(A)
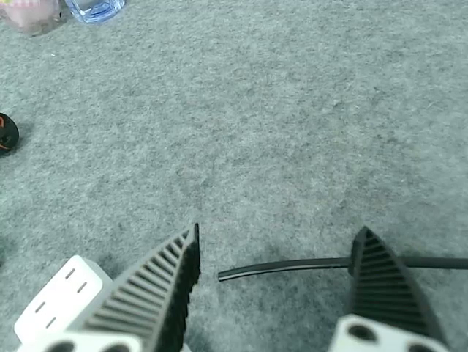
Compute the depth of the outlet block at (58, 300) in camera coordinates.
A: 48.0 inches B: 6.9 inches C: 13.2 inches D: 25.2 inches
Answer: B
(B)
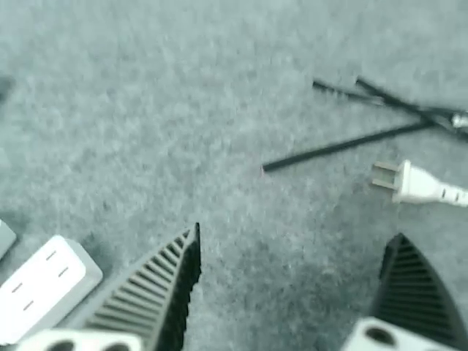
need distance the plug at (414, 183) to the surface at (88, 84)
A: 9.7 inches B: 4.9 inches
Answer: A
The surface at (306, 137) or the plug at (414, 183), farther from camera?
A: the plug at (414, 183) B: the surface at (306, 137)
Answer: B
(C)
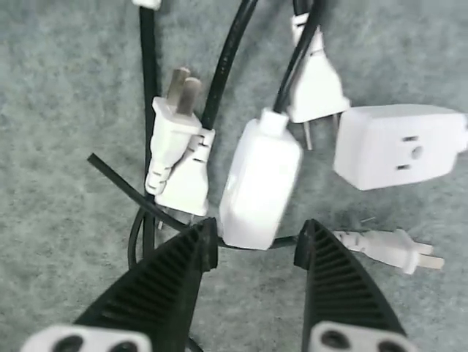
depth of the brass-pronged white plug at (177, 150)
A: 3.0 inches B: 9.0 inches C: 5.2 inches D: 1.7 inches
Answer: C
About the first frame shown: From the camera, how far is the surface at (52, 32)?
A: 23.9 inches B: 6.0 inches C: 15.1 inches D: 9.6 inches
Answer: C
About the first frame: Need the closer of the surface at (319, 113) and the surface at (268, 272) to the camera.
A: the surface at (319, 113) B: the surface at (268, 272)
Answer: B
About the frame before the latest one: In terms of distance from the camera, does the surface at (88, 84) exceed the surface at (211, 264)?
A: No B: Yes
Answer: B
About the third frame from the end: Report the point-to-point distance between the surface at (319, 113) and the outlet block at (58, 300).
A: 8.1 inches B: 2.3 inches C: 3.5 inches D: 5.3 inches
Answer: A
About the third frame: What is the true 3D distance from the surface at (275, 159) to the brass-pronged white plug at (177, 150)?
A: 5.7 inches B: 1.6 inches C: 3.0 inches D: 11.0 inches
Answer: B
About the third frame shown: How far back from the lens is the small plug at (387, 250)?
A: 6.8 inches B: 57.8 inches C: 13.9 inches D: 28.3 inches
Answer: A
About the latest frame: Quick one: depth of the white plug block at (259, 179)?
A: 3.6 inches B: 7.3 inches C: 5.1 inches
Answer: C
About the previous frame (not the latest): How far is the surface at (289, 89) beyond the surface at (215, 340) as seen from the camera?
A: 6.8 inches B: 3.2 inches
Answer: B
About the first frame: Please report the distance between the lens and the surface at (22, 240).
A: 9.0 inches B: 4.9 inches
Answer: A
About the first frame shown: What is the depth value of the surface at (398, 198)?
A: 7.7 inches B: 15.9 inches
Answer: A
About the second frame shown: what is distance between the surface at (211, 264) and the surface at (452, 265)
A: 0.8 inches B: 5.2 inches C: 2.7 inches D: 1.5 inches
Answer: B
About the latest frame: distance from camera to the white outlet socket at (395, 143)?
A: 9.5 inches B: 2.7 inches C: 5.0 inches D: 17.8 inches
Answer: C
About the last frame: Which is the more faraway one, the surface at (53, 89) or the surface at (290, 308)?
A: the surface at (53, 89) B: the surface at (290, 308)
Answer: B
